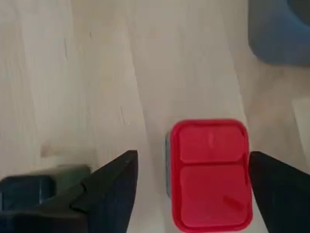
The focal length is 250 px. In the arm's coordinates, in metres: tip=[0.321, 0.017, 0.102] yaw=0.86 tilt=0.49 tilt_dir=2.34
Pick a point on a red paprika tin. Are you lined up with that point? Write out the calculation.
Red paprika tin: at (210, 175)
Going straight down, the gripper lands at: (187, 159)
Gap right in the picture ≈ 0.012 m
Gap up in the picture ≈ -0.009 m
Picture right, in the arm's axes = (cos(yaw), sin(yaw)) = (cos(0.86), sin(0.86)) = (0.652, 0.758)
Picture up, in the arm's axes = (-sin(yaw), cos(yaw)) = (-0.758, 0.652)
Move = gap right × picture right + gap up × picture up = 0.012 × (0.652, 0.758) + (-0.009) × (-0.758, 0.652) = (0.015, 0.003) m
New position = tip + move = (0.321, 0.017) + (0.015, 0.003) = (0.336, 0.020) m
Distance to move = √(0.015² + 0.003²) = 0.015 m
Lined up (within 0.02 m)? 0.015 < 0.02, so yes
